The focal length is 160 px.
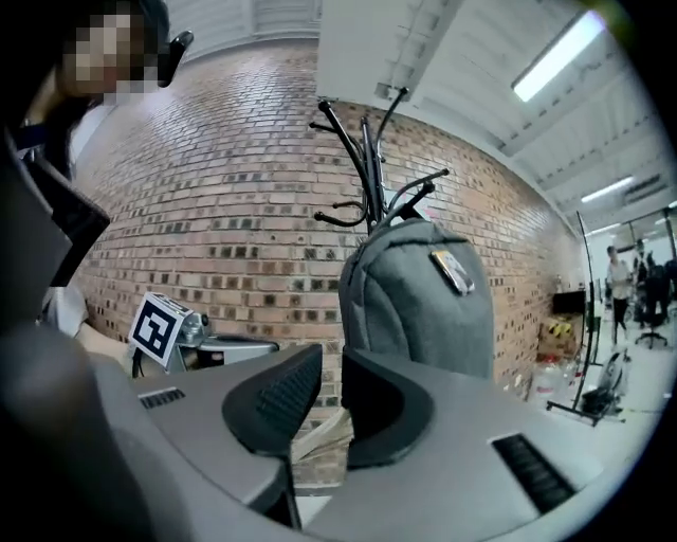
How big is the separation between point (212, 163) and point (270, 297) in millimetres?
769

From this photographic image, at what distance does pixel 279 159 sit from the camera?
66.0 cm

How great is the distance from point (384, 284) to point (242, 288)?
22.74 inches

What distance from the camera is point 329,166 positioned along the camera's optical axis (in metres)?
0.685

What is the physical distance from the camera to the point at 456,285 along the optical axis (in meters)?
0.163

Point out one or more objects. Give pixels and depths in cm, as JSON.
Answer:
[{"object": "backpack", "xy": [423, 297], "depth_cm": 14.2}]

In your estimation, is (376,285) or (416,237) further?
(416,237)

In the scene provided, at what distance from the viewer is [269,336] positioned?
546mm

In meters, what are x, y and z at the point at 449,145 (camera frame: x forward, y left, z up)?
(0.850, -0.830, 0.902)

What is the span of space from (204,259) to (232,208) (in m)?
0.250

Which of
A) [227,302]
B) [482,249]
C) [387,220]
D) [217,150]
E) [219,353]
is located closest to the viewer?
[219,353]

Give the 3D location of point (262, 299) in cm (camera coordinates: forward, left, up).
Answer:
(56.4, 27.6, -11.7)

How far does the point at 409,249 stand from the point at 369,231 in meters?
0.156

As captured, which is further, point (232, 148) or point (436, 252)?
point (232, 148)

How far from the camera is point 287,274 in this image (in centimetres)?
59.0

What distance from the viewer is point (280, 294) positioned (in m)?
0.576

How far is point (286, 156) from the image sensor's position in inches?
26.24

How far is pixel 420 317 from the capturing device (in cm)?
13.6
